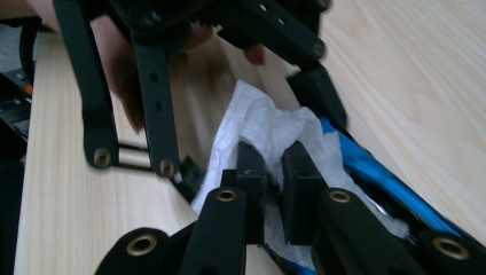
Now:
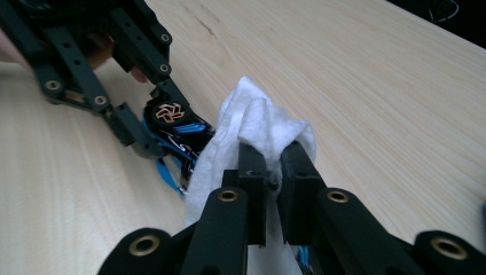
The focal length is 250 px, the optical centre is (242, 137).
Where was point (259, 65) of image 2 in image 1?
[415, 37]
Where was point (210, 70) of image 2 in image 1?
[334, 42]
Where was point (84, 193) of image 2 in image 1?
hidden
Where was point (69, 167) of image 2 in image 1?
[139, 187]
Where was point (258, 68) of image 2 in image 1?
[413, 41]
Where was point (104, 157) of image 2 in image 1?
hidden
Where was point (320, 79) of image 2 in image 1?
out of view
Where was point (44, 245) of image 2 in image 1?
out of view
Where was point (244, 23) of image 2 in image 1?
out of view
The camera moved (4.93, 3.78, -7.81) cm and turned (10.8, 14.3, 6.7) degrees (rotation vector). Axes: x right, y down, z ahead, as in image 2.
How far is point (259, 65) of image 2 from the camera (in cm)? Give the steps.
Match in image 1: (415, 37)
Lens distortion: small
With the camera's turn undone = (415, 37) rotated by (-10.8, -14.3, -6.7) degrees = (321, 84)
Parallax in x = 321 - 259 = 62 px
Pixels from centre = 321 - 242 = 79 px
Depth = (focal length * move right - pixels from centre * move ahead) / parallax = (250 * 4.93 - 79 * (-7.81)) / 62 = (1232.5 - (-616.99)) / 62 = 1849.49 / 62 = 29.8 cm
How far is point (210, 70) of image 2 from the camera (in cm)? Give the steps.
Match in image 1: (334, 42)
Lens distortion: small
With the camera's turn undone = (334, 42) rotated by (-10.8, -14.3, -6.7) degrees = (257, 91)
Parallax in x = 257 - 210 = 47 px
Pixels from centre = 257 - 242 = 15 px
Depth = (focal length * move right - pixels from centre * move ahead) / parallax = (250 * 4.93 - 15 * (-7.81)) / 47 = (1232.5 - (-117.15)) / 47 = 1349.65 / 47 = 28.7 cm
